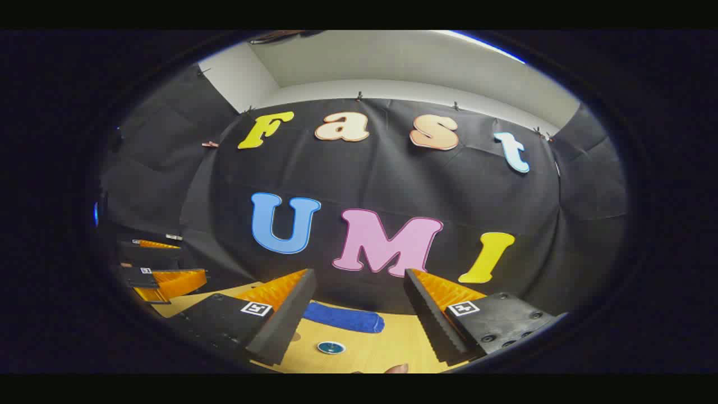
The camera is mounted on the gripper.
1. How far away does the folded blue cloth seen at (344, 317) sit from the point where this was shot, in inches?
The folded blue cloth seen at (344, 317) sits about 27.0 inches away.
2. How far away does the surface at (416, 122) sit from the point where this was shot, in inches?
The surface at (416, 122) sits about 30.9 inches away.
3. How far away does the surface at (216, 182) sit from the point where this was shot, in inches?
The surface at (216, 182) sits about 32.3 inches away.
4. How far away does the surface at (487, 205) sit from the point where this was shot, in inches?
The surface at (487, 205) sits about 25.0 inches away.
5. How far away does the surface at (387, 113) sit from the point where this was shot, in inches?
The surface at (387, 113) sits about 32.8 inches away.
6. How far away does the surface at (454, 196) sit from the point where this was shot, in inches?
The surface at (454, 196) sits about 26.5 inches away.
